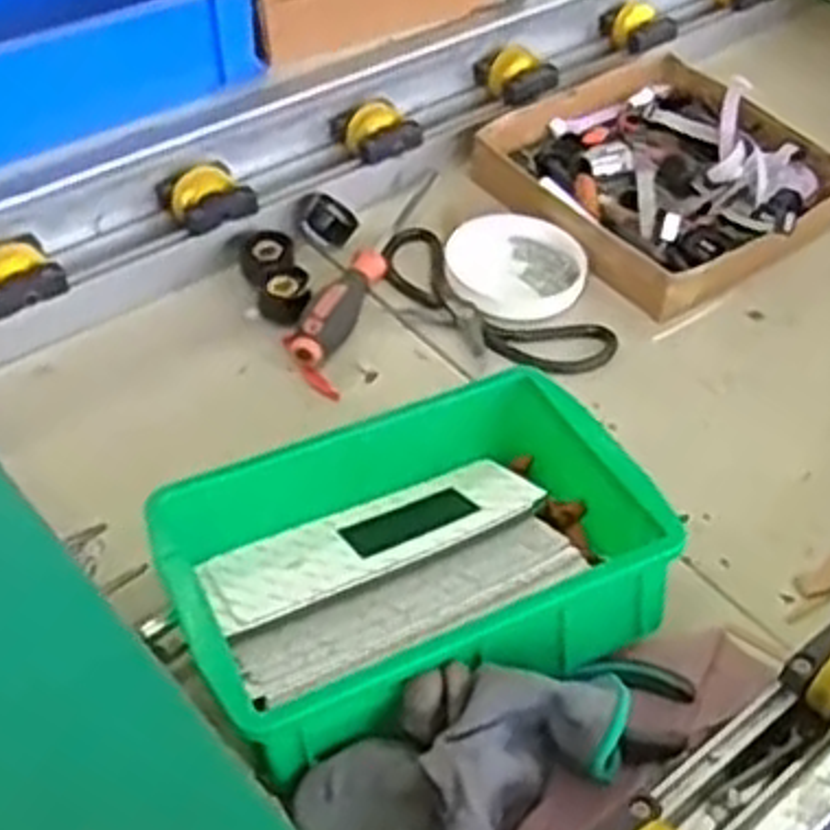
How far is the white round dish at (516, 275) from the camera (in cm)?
90.6
